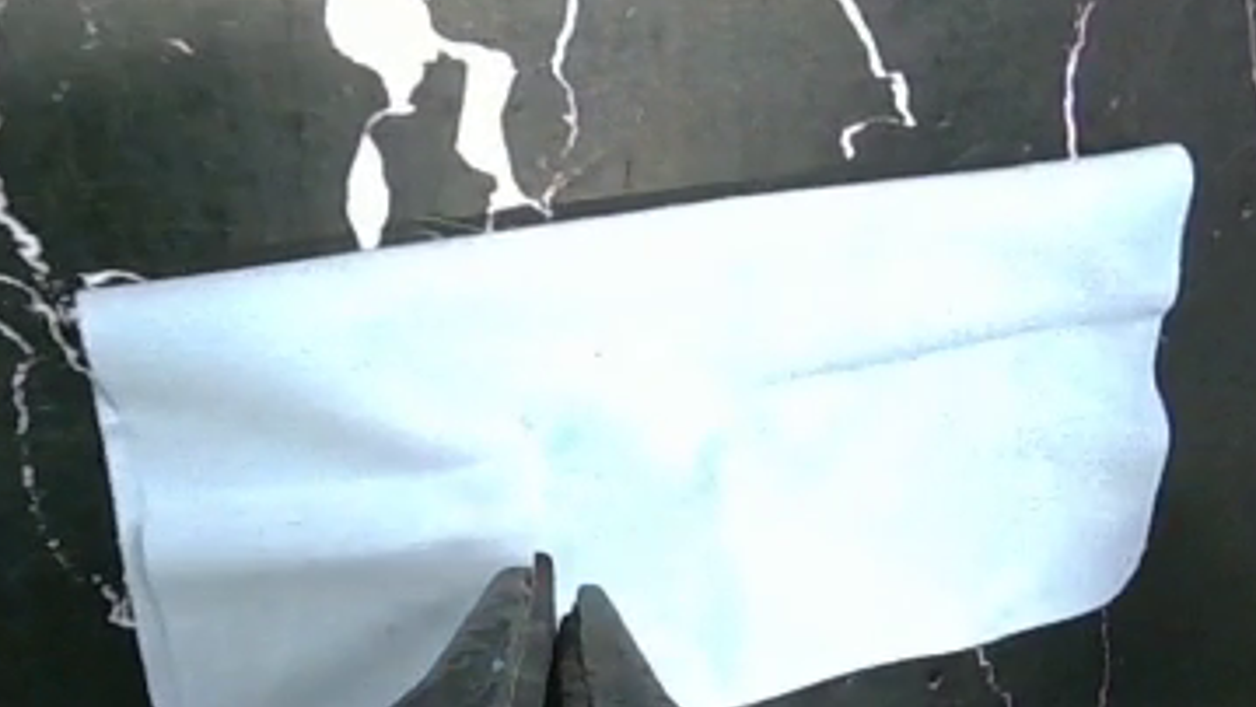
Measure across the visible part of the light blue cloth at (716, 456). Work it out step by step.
Real span ≈ 13.7 cm
Edges: (123, 542), (1155, 393)
Span in the image = √((1155 - 123)² + (542 - 393)²) = 1043 px
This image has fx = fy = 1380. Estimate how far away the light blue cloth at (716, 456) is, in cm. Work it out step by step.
Distance = focal length × real span / span in the image = 1380 × 13.7 / 1043 = 18.1 cm
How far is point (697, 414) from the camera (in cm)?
17.0
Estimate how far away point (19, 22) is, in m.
0.14
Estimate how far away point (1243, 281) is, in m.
0.19
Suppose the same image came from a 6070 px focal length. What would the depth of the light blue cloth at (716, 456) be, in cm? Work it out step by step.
Distance = focal length × real span / span in the image = 6070 × 13.7 / 1043 = 79.7 cm
